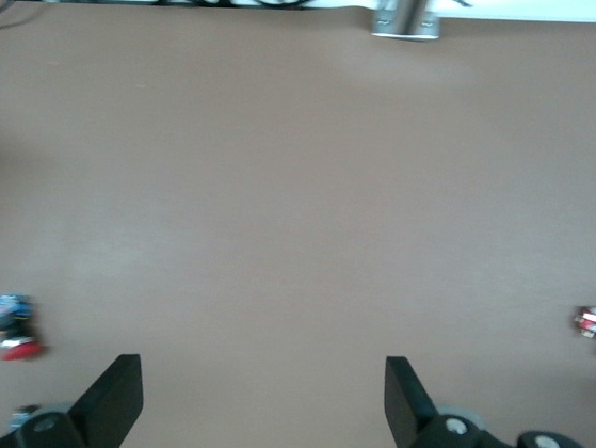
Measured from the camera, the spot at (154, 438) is 48 cm away.
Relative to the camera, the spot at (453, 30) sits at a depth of 56 cm.
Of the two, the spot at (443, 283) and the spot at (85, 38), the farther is the spot at (85, 38).
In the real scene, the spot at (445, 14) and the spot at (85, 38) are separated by 51 cm, point to point.
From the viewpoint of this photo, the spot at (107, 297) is 52 cm away.
